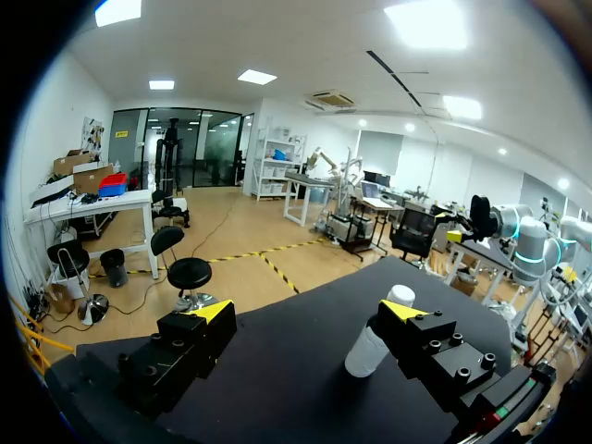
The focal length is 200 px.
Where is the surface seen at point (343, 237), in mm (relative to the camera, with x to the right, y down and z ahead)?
(632, 158, 2883)

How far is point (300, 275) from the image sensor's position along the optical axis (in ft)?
6.624

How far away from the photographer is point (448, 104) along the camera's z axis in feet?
6.097

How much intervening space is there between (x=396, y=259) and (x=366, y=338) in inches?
26.13

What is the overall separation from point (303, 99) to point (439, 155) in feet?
11.730

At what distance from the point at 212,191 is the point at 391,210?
4.092 m

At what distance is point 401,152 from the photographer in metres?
4.538

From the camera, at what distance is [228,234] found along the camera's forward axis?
2.560 metres

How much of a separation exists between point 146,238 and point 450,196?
17.760 feet

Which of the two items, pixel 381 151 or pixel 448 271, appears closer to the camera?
pixel 448 271

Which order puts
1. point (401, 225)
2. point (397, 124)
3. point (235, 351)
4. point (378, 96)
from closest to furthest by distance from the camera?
point (235, 351), point (401, 225), point (378, 96), point (397, 124)

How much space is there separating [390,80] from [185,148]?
4.646 metres

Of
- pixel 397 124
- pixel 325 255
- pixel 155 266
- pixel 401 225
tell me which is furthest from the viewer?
pixel 397 124

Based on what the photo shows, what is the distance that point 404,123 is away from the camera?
11.789ft

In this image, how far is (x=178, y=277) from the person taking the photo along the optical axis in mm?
1014

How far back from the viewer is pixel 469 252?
4.196ft

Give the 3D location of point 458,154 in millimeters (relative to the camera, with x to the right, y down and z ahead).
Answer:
(3696, -1712, 3276)

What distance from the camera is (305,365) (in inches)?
12.42

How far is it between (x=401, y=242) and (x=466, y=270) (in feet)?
3.851

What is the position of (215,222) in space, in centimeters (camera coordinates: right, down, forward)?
(-132.1, -6.5, 284.5)

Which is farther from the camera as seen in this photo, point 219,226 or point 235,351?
point 219,226

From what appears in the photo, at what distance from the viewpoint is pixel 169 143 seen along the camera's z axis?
199.1 centimetres

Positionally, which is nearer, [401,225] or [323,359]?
[323,359]
